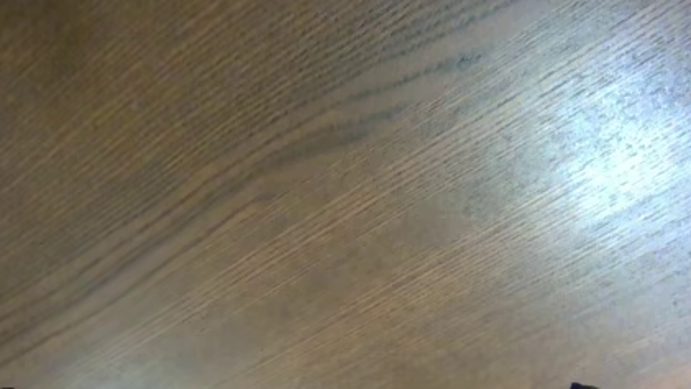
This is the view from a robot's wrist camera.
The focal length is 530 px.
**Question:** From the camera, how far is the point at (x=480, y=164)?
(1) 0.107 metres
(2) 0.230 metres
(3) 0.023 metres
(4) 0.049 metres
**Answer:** (2) 0.230 metres

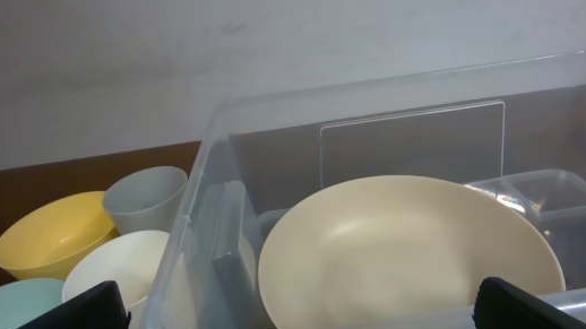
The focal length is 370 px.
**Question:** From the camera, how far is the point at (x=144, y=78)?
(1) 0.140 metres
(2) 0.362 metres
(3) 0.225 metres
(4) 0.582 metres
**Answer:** (4) 0.582 metres

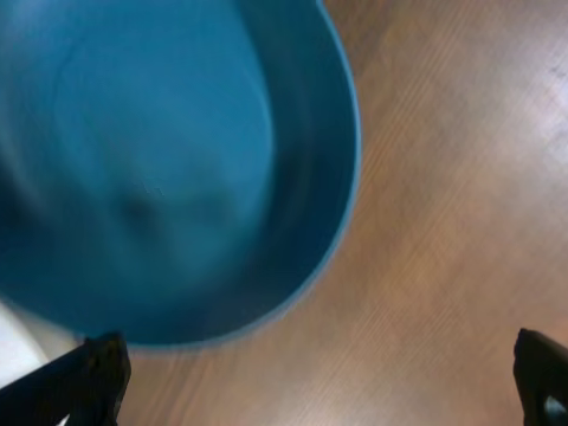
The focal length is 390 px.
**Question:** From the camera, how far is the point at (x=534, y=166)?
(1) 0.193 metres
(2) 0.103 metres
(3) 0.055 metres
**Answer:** (1) 0.193 metres

